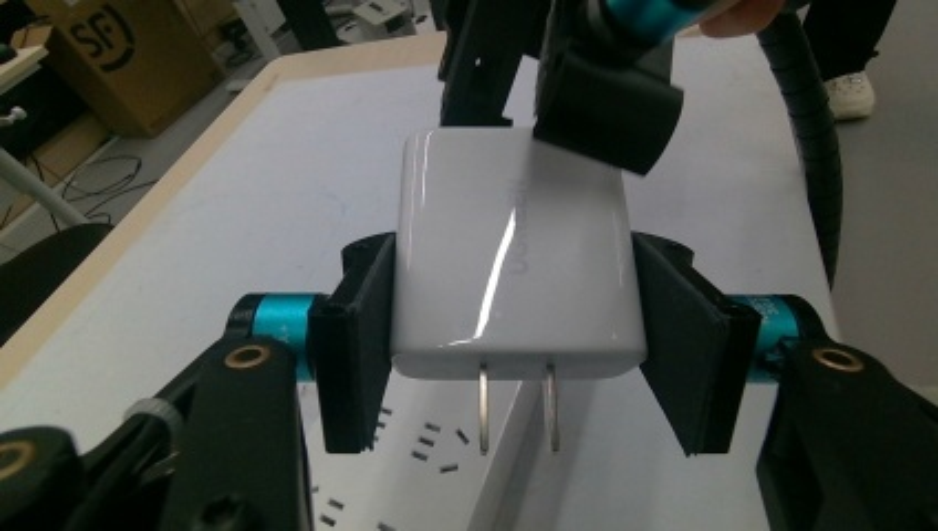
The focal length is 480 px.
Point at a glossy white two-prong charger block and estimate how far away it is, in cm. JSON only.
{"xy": [516, 282], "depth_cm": 8.0}
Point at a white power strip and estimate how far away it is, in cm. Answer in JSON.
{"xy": [414, 485], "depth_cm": 19.2}
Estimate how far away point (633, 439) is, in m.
0.21
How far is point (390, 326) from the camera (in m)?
0.08
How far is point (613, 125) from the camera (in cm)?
10.3
